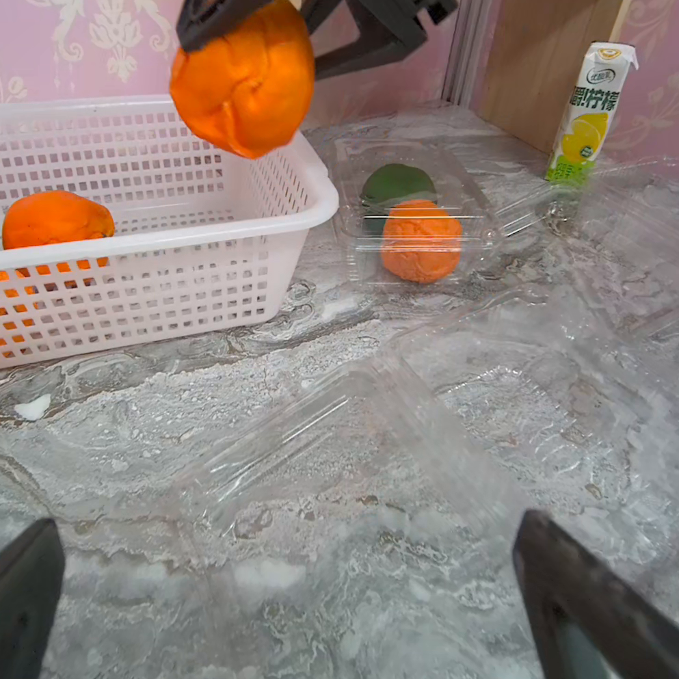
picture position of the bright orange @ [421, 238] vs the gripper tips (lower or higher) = higher
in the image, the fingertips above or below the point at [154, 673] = above
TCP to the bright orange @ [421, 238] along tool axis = 0.28 meters
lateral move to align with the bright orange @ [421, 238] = right 0.10 meters
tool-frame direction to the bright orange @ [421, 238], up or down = down
